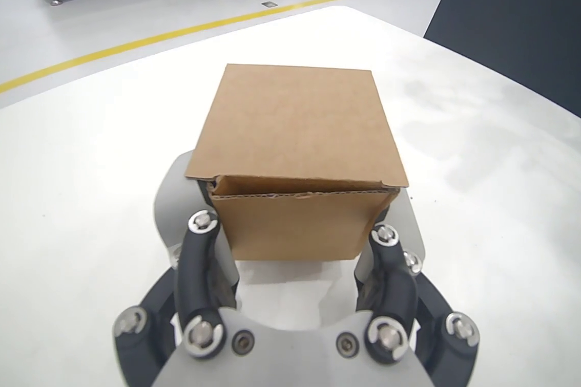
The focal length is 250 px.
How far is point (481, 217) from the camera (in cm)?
20.3
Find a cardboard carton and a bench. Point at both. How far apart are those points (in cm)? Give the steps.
Cardboard carton: pixel (294, 130), depth: about 11.1 cm
Bench: pixel (77, 206), depth: about 17.7 cm
Difference in the image plane: about 17.0 cm
Depth difference = 17.7 - 11.1 = 6.6 cm
Distance = sqrt(difference in the image plane^2 + depth difference^2) = sqrt(17.0^2 + 6.6^2) = 18.2 cm
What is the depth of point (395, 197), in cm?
10.1
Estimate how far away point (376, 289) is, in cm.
8.0
